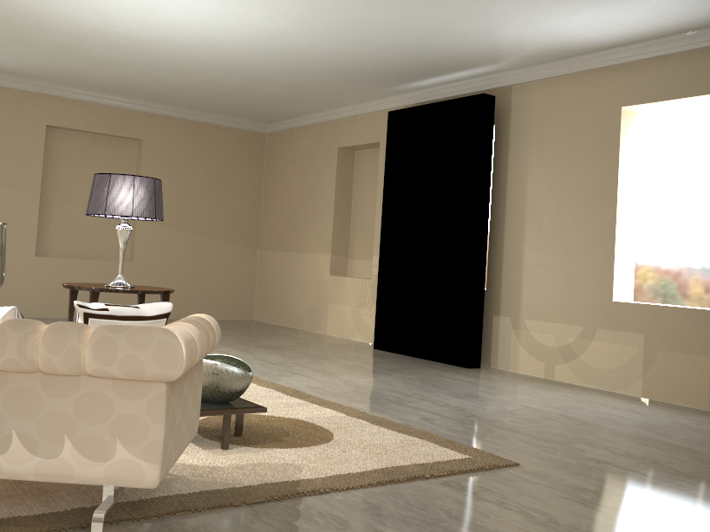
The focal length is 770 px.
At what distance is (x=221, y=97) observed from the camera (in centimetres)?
778

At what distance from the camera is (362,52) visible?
580 cm

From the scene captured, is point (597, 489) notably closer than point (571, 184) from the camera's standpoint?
Yes

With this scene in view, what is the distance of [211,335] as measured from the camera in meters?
2.30

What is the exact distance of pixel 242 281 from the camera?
9.03m

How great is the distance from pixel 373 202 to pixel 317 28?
2786mm

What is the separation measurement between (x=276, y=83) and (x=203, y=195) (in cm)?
213

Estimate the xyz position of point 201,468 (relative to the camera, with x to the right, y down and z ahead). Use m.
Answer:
(-0.52, 0.69, 2.64)

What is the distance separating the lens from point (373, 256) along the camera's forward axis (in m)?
7.40

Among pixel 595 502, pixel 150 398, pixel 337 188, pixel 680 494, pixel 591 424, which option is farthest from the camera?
pixel 337 188

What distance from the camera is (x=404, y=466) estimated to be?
9.39ft

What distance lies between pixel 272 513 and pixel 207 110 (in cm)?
687

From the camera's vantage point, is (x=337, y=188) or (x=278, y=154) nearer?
(x=337, y=188)

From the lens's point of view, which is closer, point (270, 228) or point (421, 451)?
point (421, 451)

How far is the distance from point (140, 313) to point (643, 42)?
4288mm

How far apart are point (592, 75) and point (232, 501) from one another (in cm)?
432

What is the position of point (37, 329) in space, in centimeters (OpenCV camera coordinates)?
(-78, 16, 187)

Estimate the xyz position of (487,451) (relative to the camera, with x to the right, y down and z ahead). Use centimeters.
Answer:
(55, 77, 327)

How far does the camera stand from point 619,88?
17.5 feet

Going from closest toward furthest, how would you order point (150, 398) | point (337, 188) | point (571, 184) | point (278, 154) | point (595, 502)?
point (150, 398), point (595, 502), point (571, 184), point (337, 188), point (278, 154)

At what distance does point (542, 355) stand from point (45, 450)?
443 centimetres

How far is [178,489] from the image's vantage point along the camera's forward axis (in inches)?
93.5

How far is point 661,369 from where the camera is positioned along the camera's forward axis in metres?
5.01
